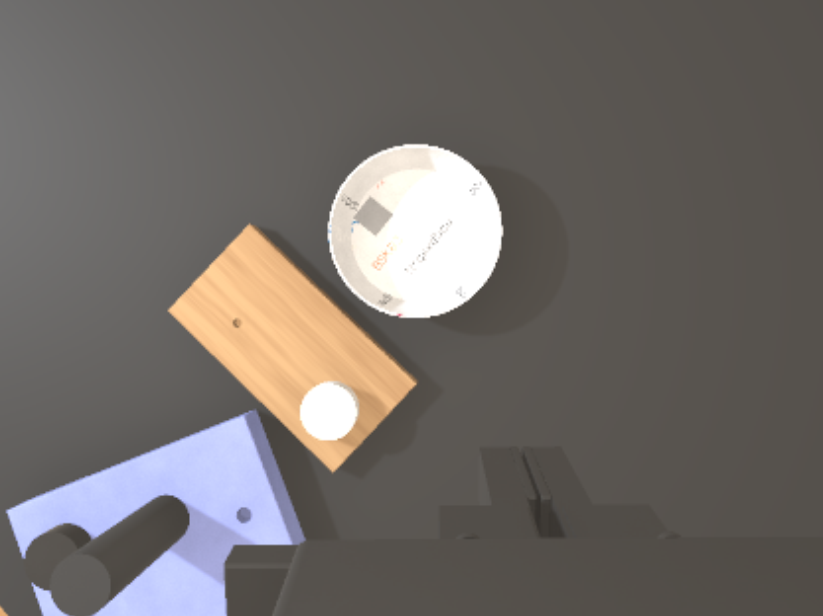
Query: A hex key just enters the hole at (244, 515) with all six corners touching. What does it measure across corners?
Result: 0.8 cm
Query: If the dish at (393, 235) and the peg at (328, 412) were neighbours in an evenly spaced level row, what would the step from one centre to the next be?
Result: 10.8 cm
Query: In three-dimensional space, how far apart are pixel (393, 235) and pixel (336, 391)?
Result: 9.2 cm
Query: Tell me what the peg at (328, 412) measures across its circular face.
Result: 3.0 cm
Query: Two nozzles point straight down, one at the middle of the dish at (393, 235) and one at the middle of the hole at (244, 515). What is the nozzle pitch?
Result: 18.0 cm
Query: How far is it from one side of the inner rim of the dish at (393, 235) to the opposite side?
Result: 9.1 cm
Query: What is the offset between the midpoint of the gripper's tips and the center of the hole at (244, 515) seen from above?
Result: 14.9 cm
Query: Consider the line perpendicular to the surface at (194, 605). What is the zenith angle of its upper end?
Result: 0°
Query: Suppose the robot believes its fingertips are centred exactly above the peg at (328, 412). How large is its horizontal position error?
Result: 8.6 cm
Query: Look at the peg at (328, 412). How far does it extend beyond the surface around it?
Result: 1.0 cm
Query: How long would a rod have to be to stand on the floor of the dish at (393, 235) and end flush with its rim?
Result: 1.9 cm
